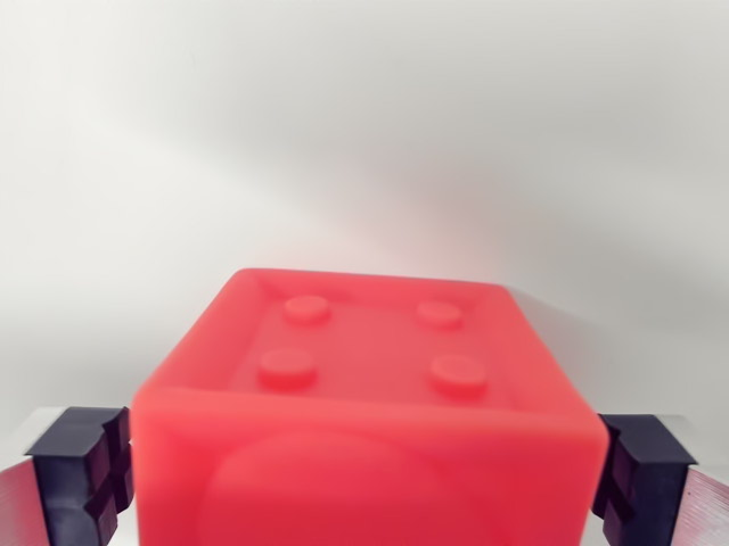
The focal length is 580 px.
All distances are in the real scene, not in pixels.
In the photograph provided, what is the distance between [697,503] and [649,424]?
0.016 m

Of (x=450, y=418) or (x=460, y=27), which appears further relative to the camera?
(x=460, y=27)

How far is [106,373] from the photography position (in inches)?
4.77

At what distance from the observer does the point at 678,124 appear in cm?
10.5

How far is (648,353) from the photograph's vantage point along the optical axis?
0.118 m

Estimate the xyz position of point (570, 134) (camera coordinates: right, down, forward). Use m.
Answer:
(0.036, -0.026, 0.106)

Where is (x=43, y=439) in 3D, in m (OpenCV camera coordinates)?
(-0.051, 0.026, 0.090)

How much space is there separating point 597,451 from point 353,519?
0.031 metres

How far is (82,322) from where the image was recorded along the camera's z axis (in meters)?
0.118

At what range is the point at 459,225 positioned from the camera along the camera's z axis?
4.38 inches

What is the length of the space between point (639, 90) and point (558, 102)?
0.047ft

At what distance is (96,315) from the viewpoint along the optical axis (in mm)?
118

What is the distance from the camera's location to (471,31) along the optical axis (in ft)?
0.333

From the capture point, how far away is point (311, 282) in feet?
0.340

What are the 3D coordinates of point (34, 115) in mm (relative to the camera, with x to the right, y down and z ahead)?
(-62, -29, 107)

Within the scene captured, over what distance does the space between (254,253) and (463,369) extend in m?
0.053

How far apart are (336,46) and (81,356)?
0.265 ft

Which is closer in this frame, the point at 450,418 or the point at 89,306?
the point at 450,418

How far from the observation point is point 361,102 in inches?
4.14

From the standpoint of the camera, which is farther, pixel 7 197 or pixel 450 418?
pixel 7 197

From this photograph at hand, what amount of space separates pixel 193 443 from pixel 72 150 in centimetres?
6.9
